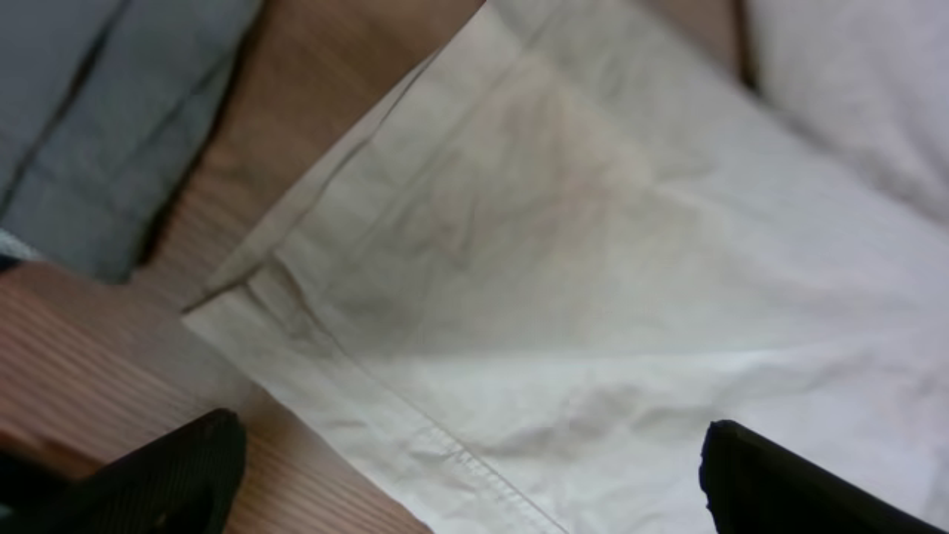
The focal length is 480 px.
The along-axis distance from the fingertips to the cloth at pixel 571,269 works out to six inches.
To line the gripper up with the cloth at pixel 571,269, it needs to move two inches right.
